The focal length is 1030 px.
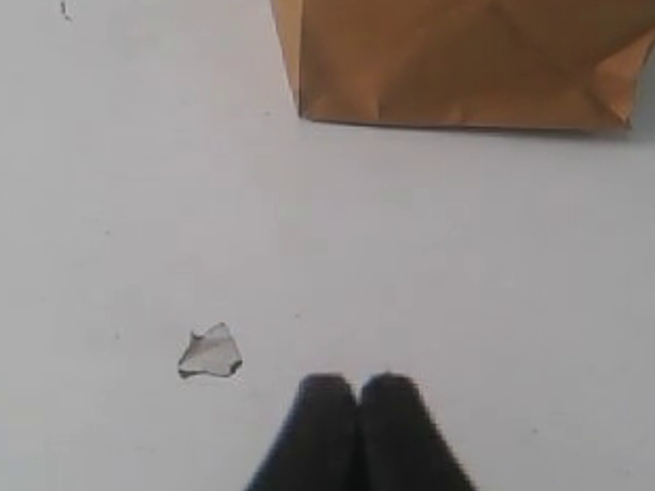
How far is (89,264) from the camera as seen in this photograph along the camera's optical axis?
0.374 m

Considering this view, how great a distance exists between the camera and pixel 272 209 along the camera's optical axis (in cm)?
40.4

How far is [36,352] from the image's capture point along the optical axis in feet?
1.129

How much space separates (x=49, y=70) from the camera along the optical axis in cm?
45.0

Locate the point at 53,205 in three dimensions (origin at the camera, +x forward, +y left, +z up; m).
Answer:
(0.392, 0.103, 0.015)

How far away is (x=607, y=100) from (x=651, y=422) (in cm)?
15.1

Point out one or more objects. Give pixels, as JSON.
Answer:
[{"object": "tiny clear scrap", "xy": [213, 350]}]

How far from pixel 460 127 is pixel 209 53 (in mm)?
120

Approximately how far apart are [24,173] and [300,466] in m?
0.332

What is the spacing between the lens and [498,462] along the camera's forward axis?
1.094ft

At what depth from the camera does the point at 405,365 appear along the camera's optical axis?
1.170ft

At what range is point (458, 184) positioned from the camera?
0.427m

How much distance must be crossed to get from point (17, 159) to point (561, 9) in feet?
0.733

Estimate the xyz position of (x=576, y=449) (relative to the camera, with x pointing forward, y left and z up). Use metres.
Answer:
(0.340, -0.080, -0.066)

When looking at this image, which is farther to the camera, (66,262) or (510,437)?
(66,262)

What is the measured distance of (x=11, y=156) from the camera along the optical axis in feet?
1.342

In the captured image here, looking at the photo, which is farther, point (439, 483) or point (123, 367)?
point (123, 367)

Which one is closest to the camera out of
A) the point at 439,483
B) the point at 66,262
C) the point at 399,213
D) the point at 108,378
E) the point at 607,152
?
the point at 439,483
